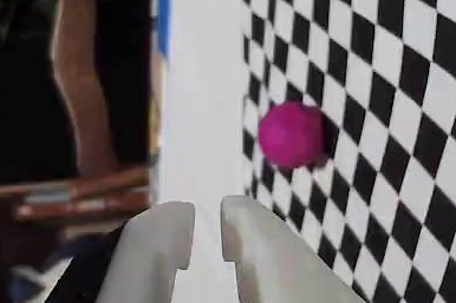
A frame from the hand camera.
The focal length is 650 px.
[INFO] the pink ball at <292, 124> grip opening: 3.1cm
